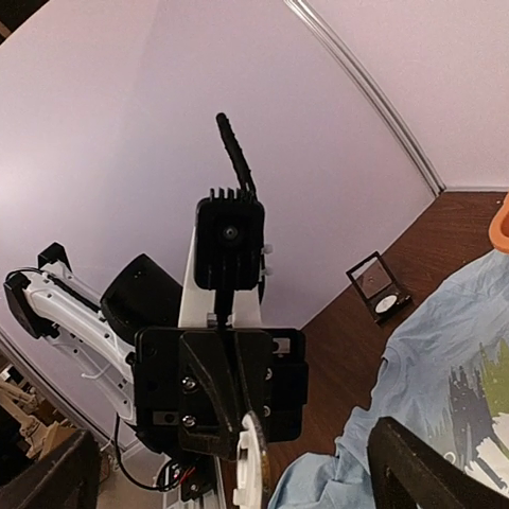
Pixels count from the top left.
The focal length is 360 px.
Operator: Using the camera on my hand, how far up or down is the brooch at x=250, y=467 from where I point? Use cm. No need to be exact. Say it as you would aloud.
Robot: two centimetres down
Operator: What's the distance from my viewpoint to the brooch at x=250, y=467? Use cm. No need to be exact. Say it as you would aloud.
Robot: ten centimetres
